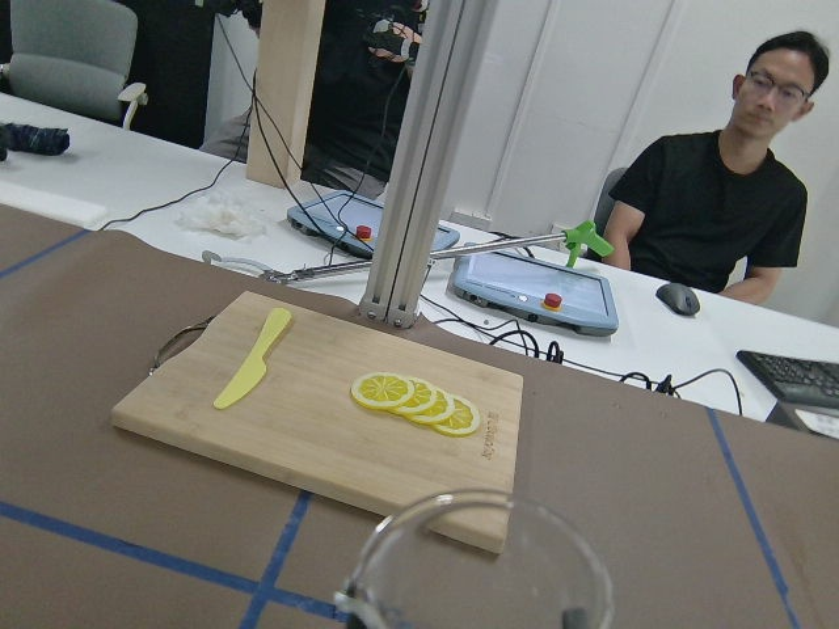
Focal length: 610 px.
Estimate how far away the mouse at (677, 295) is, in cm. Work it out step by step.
Physical size ≈ 8.7 cm
Endpoints: (665, 285), (696, 312)
Size in the image = √((696 − 665)² + (312 − 285)²) = 41 px
Distance from the camera = focal length × physical size ÷ size in the image = 610 × 8.7 ÷ 41 = 129.4 cm
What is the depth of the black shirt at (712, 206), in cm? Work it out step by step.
Physical size ≈ 38.8 cm
Endpoints: (691, 136), (731, 270)
Size in the image = √((731 − 691)² + (270 − 136)²) = 140 px
Distance from the camera = focal length × physical size ÷ size in the image = 610 × 38.8 ÷ 140 = 169.1 cm
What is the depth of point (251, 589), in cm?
39.7
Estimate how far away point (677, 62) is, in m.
2.263
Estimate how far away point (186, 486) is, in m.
0.457
